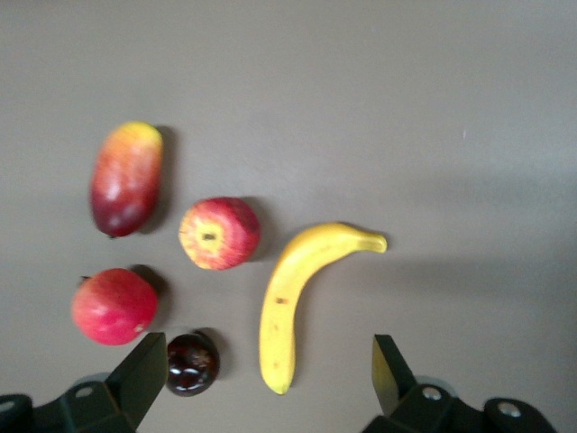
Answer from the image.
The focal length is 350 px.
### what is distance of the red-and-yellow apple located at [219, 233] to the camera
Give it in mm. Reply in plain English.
From where the picture was taken, the red-and-yellow apple located at [219, 233] is about 307mm away.

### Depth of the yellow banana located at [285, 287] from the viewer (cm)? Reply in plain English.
The z-distance from the camera to the yellow banana located at [285, 287] is 32.4cm.

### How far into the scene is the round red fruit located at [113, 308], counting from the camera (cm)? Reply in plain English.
Measured from the camera, the round red fruit located at [113, 308] is 33.8cm away.

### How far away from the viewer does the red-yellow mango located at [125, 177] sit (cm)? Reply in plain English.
From the viewpoint of this photo, the red-yellow mango located at [125, 177] is 33.4cm away.

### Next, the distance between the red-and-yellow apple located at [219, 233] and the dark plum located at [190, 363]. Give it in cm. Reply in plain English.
The segment joining the red-and-yellow apple located at [219, 233] and the dark plum located at [190, 363] has a length of 14.0cm.

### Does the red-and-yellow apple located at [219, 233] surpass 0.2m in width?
nope

